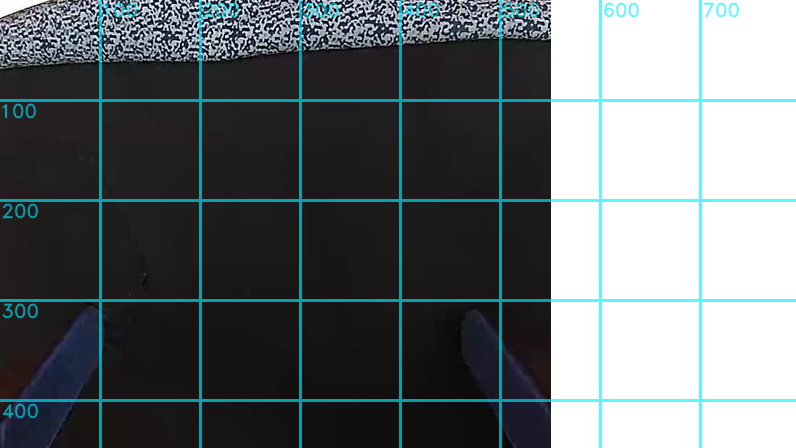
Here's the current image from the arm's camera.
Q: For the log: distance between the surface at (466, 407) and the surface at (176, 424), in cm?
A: 8.7
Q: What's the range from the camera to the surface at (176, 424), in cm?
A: 12.1
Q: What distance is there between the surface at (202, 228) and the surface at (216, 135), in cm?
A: 3.1
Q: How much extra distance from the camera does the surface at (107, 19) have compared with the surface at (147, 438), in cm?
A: 2.8
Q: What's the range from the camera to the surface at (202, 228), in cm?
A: 13.5
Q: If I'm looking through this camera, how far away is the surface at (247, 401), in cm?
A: 12.1
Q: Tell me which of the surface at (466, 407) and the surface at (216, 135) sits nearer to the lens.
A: surface at (466, 407)
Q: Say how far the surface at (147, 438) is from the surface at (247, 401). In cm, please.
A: 3.5
